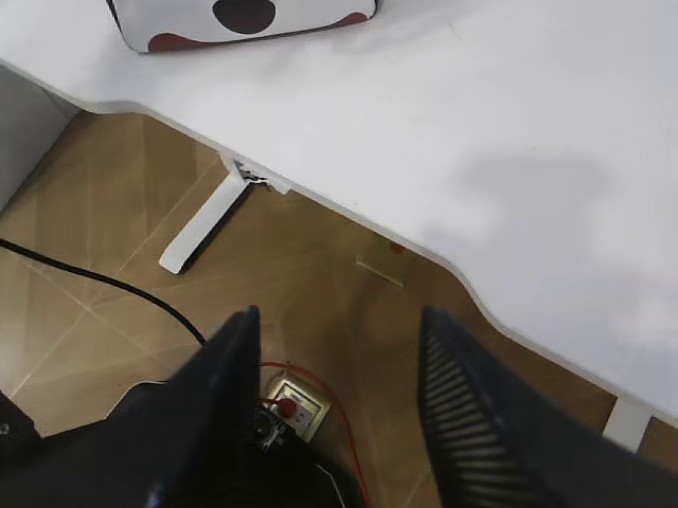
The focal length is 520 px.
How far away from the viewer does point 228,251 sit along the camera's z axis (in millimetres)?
1310

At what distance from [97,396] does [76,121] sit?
0.850 m

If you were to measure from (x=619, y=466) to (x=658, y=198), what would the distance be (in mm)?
372

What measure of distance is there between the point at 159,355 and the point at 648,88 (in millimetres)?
1093

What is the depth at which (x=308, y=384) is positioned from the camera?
44.85 inches

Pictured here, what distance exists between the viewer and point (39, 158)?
1.537 meters

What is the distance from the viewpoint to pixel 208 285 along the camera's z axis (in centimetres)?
127.3

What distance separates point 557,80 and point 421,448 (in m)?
0.843

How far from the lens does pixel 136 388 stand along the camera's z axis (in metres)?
1.035

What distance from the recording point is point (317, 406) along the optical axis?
3.627 ft

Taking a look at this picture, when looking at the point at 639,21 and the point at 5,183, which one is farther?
the point at 5,183

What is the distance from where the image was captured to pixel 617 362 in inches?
13.00

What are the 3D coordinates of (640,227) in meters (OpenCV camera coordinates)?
(0.210, -0.005, 0.369)

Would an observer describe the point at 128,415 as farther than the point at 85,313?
No

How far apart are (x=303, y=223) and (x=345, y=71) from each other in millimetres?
872

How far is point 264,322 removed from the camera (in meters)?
1.214

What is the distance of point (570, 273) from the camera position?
36.0cm

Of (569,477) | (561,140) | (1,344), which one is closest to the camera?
(569,477)

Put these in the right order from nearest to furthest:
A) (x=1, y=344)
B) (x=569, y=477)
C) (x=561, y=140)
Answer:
(x=569, y=477)
(x=561, y=140)
(x=1, y=344)

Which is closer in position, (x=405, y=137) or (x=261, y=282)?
(x=405, y=137)

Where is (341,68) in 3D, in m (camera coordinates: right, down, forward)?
(0.000, -0.149, 0.466)

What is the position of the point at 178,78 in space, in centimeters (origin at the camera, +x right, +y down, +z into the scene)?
(-15.0, -14.4, 48.3)

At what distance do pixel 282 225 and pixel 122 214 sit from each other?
17.57 inches
